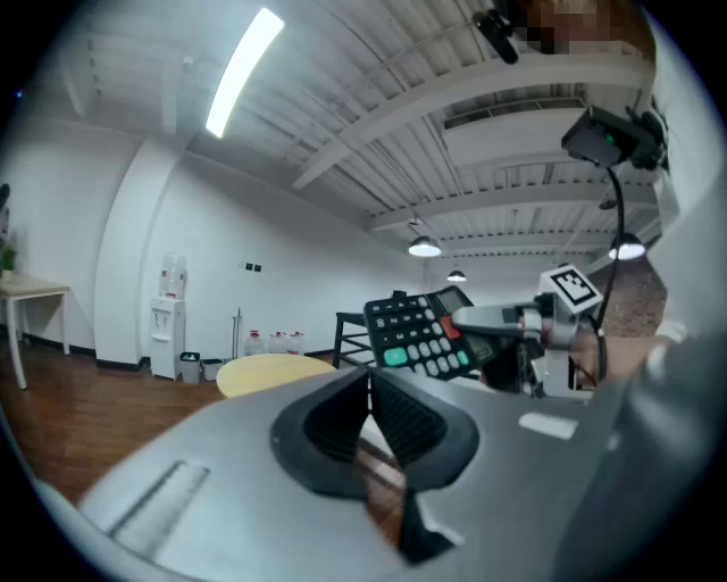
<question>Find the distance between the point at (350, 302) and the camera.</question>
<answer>~332.1 cm.</answer>
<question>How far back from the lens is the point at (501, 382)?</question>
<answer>~16.5 cm.</answer>
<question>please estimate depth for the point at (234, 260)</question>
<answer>~179.6 cm.</answer>
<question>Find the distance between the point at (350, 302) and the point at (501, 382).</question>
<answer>~319.3 cm.</answer>
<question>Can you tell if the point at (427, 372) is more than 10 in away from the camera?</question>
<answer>No.</answer>
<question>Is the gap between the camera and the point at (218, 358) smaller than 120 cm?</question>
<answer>No.</answer>
